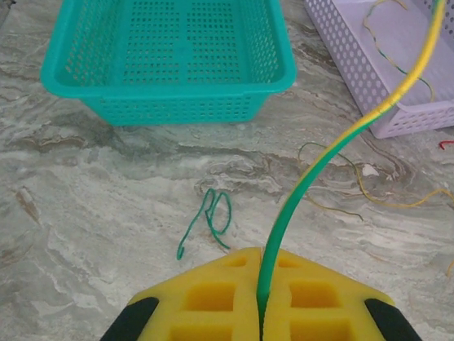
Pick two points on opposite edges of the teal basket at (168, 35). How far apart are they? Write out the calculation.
Actual size ≈ 26.3 cm
Edges: (51, 37), (288, 37)
Size in pixels = 288 - 51 = 237 px
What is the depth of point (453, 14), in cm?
55.8
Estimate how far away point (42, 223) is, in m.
0.340
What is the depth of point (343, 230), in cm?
37.3
